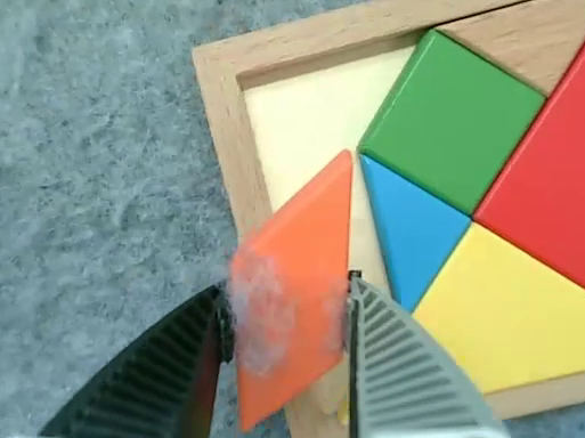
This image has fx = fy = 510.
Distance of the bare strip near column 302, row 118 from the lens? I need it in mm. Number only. 141
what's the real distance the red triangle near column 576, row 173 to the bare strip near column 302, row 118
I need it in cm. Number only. 7.3
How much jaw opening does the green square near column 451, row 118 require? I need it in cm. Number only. 3.5
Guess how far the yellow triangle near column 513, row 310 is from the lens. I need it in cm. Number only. 14.0
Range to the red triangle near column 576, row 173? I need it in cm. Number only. 13.5
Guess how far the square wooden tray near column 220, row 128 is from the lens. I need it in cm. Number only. 13.6
